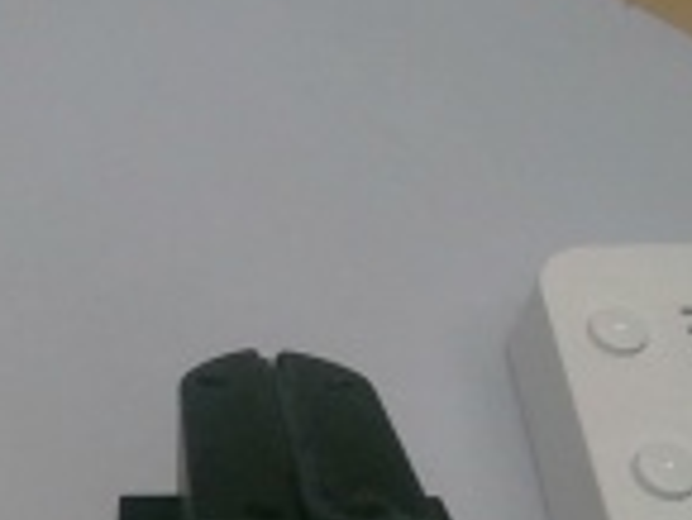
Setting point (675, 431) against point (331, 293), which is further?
point (331, 293)

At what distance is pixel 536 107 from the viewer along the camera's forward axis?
39.1 cm

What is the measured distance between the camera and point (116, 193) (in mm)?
339

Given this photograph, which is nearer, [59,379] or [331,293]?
[59,379]

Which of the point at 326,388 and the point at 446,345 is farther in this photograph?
the point at 446,345

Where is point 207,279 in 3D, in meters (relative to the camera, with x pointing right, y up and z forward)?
(-0.043, -0.006, 0.318)

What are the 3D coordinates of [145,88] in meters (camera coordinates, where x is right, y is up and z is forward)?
(-0.073, 0.062, 0.378)

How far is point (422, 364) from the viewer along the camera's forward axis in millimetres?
305

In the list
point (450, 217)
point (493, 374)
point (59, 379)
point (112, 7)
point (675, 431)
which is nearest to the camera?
point (675, 431)

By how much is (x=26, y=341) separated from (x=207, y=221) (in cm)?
7.4

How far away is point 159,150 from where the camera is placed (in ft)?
1.168

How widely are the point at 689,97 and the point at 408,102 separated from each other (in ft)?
0.324

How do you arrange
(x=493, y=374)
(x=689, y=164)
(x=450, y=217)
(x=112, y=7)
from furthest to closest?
(x=112, y=7)
(x=689, y=164)
(x=450, y=217)
(x=493, y=374)

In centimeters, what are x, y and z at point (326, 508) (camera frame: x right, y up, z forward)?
(-0.1, -1.9, 7.8)

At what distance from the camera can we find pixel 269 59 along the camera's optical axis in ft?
1.304

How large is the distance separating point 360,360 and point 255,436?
0.699 ft

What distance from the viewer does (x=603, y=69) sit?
40.9 centimetres

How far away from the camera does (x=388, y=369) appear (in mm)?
302

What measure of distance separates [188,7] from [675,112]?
7.20 inches

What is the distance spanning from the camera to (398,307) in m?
0.319

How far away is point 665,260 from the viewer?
11.76 inches

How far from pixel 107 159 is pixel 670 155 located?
190mm

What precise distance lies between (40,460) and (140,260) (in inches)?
3.09
